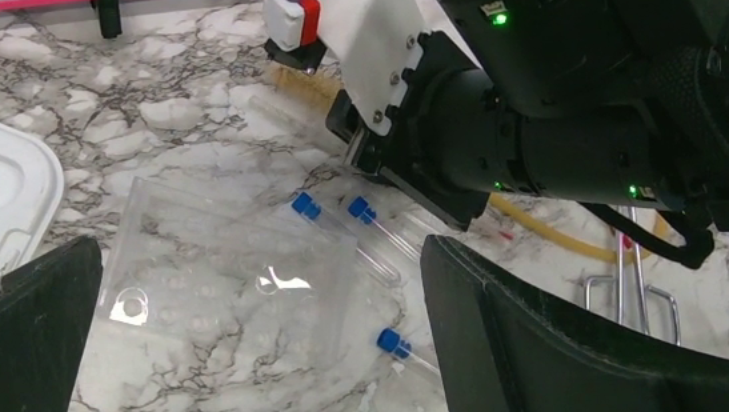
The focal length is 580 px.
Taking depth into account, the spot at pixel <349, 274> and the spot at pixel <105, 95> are 192 mm apart.
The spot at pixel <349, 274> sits 370 mm from the camera.
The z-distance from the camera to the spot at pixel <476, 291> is 114 mm.
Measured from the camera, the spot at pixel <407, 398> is 362 mm away.
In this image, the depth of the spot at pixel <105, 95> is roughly 346 mm.
